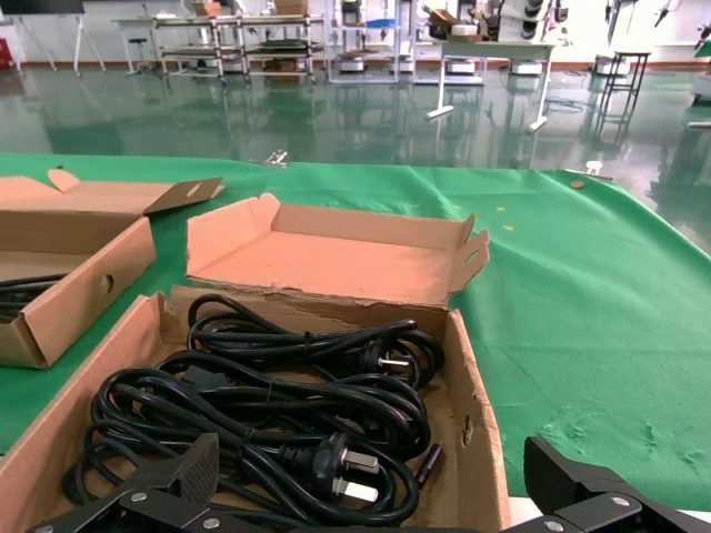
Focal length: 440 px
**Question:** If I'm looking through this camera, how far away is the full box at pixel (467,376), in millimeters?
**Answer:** approximately 254mm

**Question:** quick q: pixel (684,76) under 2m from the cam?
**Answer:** no

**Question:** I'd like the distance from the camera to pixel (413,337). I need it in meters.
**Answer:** approximately 0.31m

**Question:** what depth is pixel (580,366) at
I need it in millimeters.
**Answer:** approximately 339mm

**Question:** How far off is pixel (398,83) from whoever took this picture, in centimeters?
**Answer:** approximately 500cm

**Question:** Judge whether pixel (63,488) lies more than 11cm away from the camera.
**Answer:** yes

